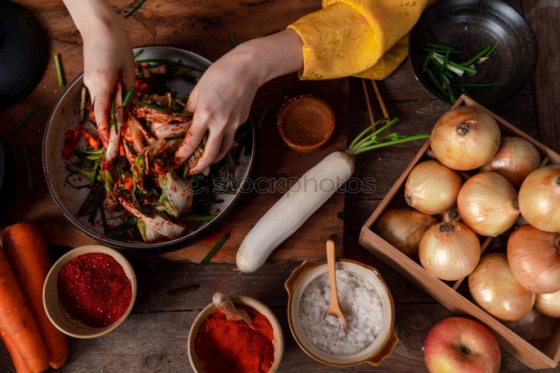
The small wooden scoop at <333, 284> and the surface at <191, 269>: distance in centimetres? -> 18.7 cm
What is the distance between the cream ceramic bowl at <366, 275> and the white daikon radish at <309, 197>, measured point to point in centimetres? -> 11.4 cm
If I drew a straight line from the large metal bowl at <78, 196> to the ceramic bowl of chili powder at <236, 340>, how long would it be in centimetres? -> 25.8 cm
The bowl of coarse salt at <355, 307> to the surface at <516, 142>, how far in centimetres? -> 26.5 cm
